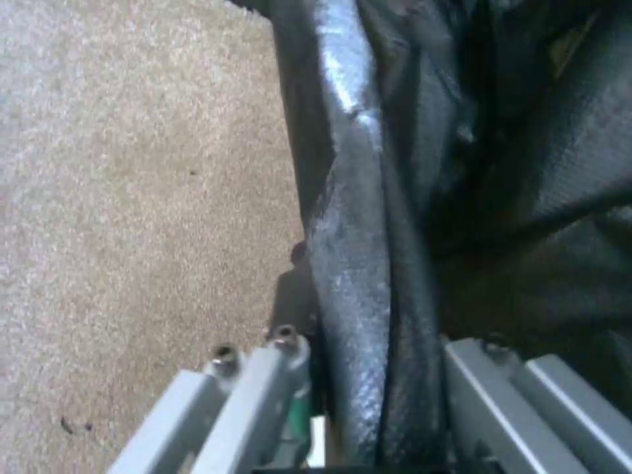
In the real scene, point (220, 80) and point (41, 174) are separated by 20 centimeters, point to point.
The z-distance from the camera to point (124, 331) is 29 centimeters.
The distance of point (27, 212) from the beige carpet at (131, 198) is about 9 centimeters.
